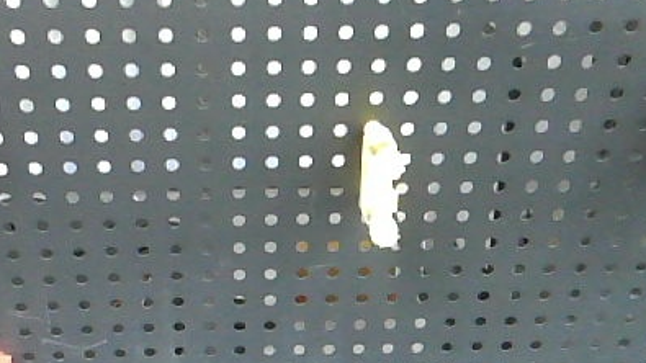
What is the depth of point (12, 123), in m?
0.363
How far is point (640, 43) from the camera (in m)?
0.363
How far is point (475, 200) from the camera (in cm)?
39.4
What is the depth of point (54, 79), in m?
0.356
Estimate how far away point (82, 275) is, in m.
0.403
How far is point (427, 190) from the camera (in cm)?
38.9
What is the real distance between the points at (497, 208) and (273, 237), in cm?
11.1
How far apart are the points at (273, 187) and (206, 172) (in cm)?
3.3
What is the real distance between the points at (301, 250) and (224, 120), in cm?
8.0
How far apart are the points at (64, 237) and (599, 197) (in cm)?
26.4
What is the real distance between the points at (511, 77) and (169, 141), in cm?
15.9
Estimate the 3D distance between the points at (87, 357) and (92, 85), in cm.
15.2
